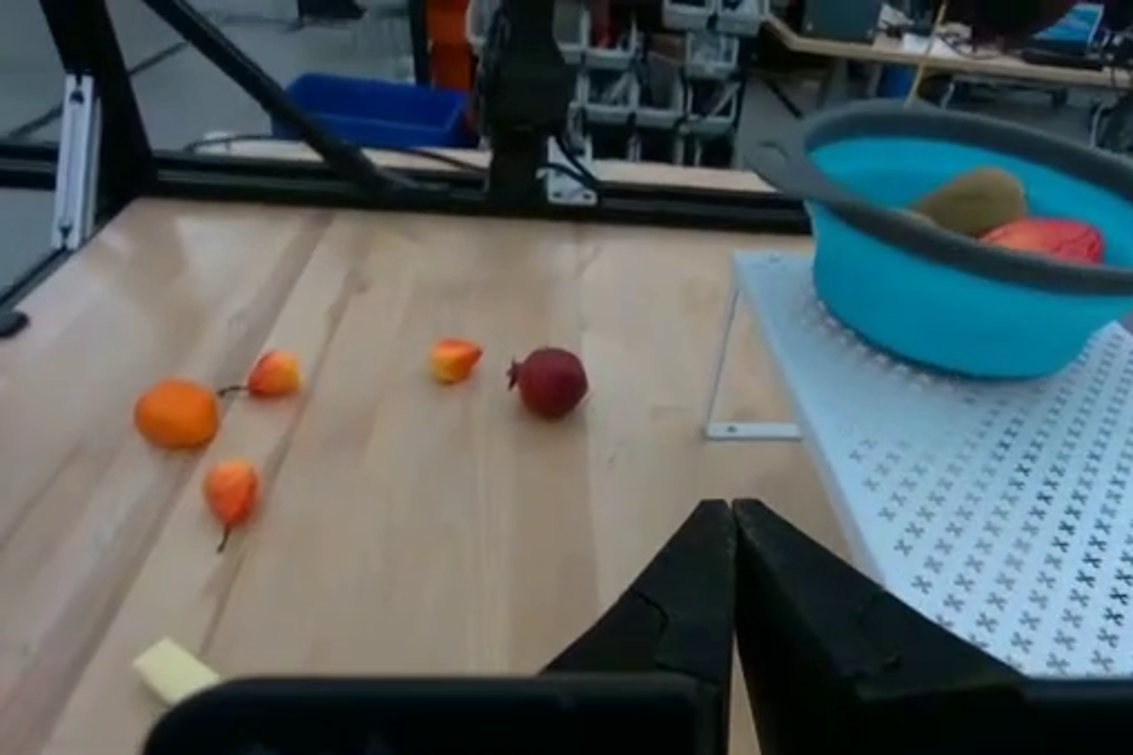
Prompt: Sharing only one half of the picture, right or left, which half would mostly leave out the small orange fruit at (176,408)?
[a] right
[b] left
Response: a

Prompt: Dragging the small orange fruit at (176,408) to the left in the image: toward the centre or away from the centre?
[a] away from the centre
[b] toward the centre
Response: a

